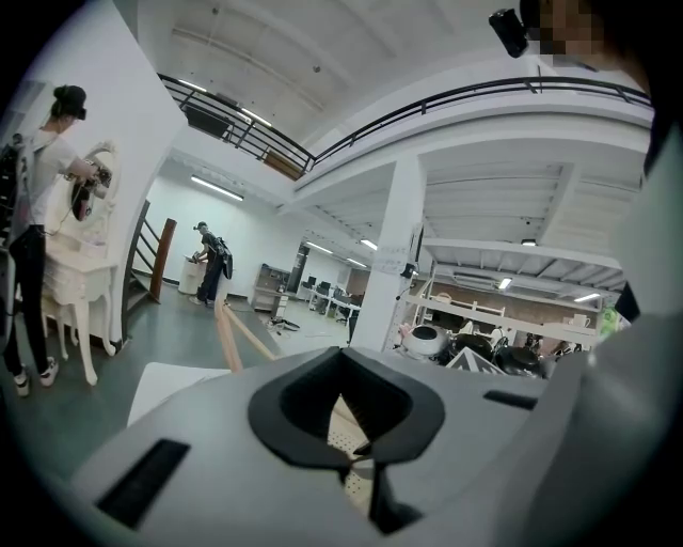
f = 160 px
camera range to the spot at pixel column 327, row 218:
145 inches.
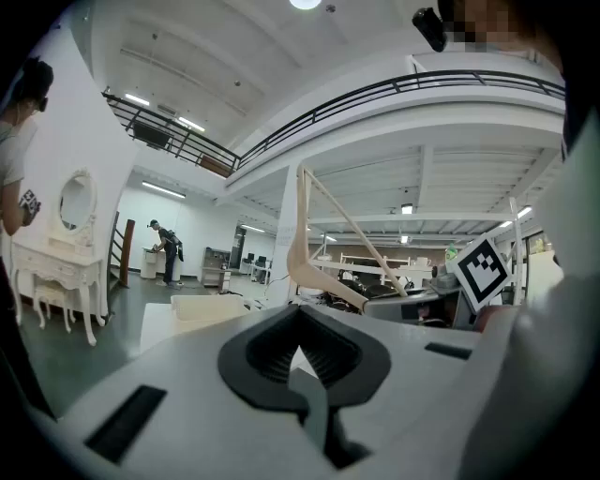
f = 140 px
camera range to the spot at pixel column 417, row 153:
55 inches.
